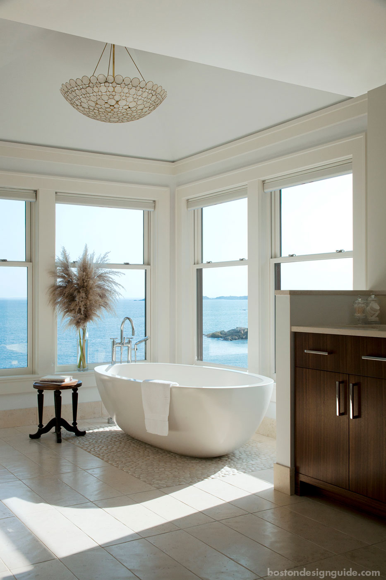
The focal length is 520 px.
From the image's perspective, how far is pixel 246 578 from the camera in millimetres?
2125

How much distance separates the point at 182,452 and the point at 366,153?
2539mm

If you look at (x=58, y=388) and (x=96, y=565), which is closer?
(x=96, y=565)

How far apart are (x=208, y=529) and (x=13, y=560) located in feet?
3.05

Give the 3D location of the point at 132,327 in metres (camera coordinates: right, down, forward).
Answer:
(-0.60, 0.37, 5.18)

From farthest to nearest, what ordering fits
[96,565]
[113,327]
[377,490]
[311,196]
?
[113,327] > [311,196] > [377,490] > [96,565]

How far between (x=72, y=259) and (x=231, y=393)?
2541 mm

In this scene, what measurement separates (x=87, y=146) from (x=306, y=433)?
367 centimetres

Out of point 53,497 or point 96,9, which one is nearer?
point 96,9

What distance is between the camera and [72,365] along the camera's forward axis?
211 inches

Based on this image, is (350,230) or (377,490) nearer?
(377,490)

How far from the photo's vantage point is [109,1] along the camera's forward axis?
2.25 meters

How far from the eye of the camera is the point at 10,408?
4.94 meters

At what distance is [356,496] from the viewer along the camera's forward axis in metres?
2.75

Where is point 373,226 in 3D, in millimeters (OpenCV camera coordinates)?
(1159, -407, 3348)

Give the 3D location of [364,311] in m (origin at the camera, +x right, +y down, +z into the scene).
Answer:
(1.05, 0.13, 3.20)

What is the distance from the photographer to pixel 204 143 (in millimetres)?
5258

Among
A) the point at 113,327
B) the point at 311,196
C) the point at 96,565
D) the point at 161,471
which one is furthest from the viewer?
the point at 113,327

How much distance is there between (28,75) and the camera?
4594mm

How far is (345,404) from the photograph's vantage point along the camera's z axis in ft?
9.27

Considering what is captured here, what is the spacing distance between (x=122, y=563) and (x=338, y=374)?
146 centimetres

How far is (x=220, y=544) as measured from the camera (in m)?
2.44

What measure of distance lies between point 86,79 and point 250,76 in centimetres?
138
